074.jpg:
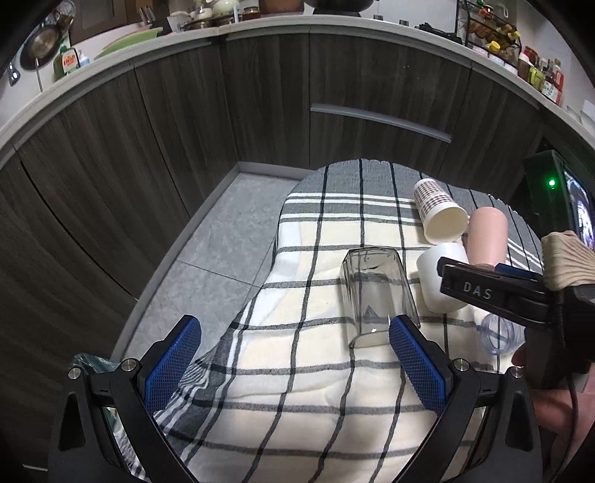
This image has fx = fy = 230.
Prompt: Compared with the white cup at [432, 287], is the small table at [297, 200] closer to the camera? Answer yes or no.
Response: no

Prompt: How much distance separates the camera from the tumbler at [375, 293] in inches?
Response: 8

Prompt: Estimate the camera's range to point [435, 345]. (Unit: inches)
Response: 3

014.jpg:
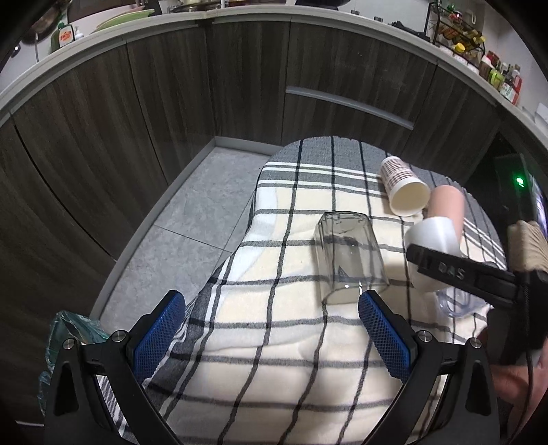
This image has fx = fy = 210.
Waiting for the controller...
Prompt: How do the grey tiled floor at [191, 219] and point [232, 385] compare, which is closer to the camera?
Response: point [232, 385]

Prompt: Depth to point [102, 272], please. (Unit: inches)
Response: 22

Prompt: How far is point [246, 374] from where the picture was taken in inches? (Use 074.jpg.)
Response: 8

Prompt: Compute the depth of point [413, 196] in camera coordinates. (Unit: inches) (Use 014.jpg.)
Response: 11

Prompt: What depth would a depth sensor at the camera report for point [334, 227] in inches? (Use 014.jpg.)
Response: 8

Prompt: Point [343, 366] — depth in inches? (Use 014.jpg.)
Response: 7

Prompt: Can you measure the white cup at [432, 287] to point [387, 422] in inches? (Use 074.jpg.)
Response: 6

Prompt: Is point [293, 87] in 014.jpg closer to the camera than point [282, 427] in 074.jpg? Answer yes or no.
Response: no

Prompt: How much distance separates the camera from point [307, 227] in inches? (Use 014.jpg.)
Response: 11

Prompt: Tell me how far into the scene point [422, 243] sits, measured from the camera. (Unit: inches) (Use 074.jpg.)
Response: 12

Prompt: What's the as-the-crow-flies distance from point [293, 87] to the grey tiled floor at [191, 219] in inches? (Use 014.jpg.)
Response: 29

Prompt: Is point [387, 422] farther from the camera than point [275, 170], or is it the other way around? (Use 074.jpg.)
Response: point [275, 170]

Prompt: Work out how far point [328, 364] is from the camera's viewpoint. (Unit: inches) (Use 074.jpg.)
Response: 8

